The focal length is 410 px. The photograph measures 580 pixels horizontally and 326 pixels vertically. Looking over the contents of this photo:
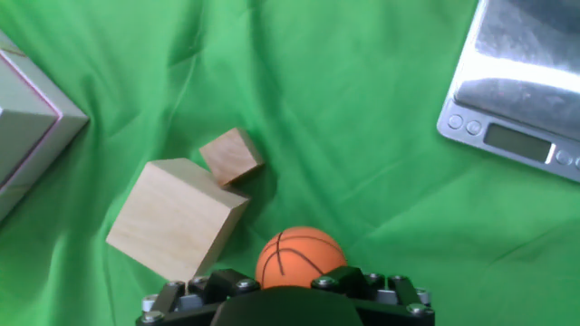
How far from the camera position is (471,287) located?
0.29 m

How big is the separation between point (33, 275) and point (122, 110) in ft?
0.49

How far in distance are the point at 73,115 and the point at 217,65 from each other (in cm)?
11.1

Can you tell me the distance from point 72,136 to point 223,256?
0.15m

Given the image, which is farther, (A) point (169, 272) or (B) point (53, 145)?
(B) point (53, 145)

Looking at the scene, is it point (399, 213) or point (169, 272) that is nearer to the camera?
point (169, 272)

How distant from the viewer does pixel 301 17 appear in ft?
0.97

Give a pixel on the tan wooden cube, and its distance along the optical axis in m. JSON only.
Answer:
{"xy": [178, 217], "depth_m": 0.251}

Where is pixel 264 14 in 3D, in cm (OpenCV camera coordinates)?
(-2.1, -10.5, 29.9)

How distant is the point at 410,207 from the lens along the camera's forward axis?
290 millimetres

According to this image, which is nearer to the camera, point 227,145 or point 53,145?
point 227,145

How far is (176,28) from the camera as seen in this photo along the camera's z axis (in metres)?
0.31

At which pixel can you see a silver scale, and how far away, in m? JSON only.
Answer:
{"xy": [517, 86], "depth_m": 0.270}

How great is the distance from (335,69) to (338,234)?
120mm

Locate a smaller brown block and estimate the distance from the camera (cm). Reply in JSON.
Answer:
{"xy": [232, 156], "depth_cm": 27.7}

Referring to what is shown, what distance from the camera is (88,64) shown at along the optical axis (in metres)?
0.32

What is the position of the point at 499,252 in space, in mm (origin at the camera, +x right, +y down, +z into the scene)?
(142, 64, 283)

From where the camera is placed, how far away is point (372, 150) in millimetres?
293

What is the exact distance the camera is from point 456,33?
285mm

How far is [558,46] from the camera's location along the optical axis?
0.874 feet

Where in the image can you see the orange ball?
(301, 258)
